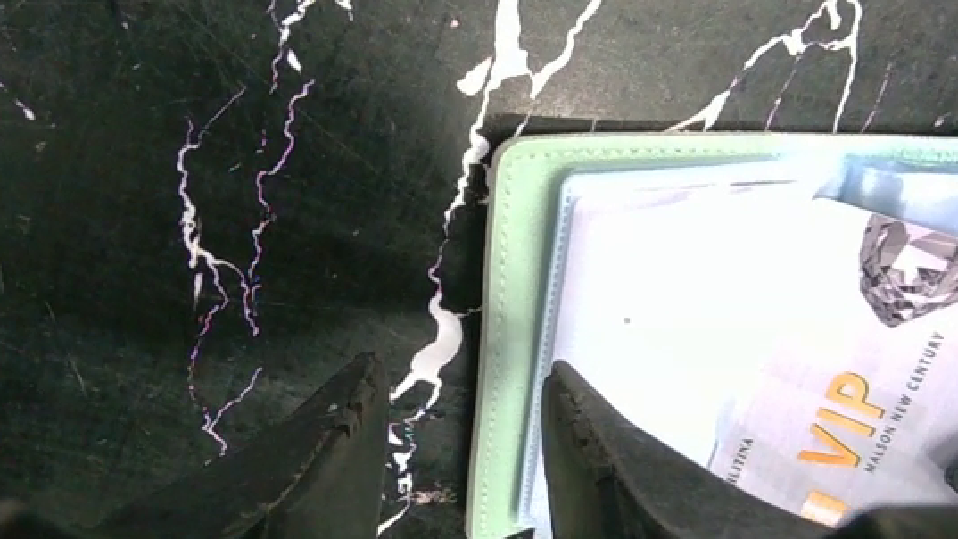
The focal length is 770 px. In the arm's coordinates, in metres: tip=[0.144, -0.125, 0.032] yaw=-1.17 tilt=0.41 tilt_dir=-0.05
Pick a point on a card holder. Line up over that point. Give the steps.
Card holder: pixel (512, 329)
Where the gripper would land: (445, 323)
Offset right in the picture ≈ 0.014 m
Offset up in the picture ≈ -0.003 m
Picture right, in the arm's axes = (cos(yaw), sin(yaw)) = (cos(-1.17), sin(-1.17)) = (0.390, -0.921)
Picture up, in the arm's axes = (-sin(yaw), cos(yaw)) = (0.921, 0.390)
Move = offset right · picture right + offset up · picture up = 0.014 · (0.390, -0.921) + (-0.003) · (0.921, 0.390) = (0.003, -0.014) m
Goal = tip + move = (0.144, -0.125) + (0.003, -0.014) = (0.147, -0.139) m
Distance to move = √(0.003² + (-0.014)²) = 0.014 m
Lined up before the move (within 0.02 m)? 0.014 < 0.02, so yes
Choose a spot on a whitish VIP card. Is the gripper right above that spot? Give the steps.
Whitish VIP card: pixel (901, 373)
Where the gripper would land: (445, 323)
Offset right in the picture ≈ 0.093 m
Offset up in the picture ≈ -0.007 m
Picture right, in the arm's axes = (cos(yaw), sin(yaw)) = (cos(-1.17), sin(-1.17)) = (0.390, -0.921)
Picture up, in the arm's axes = (-sin(yaw), cos(yaw)) = (0.921, 0.390)
Move = offset right · picture right + offset up · picture up = 0.093 · (0.390, -0.921) + (-0.007) · (0.921, 0.390) = (0.030, -0.088) m
Goal = tip + move = (0.144, -0.125) + (0.030, -0.088) = (0.174, -0.213) m
Distance to move = √(0.030² + (-0.088)²) = 0.093 m
Lined up (within 0.02 m)? 0.093 ≥ 0.02, so no
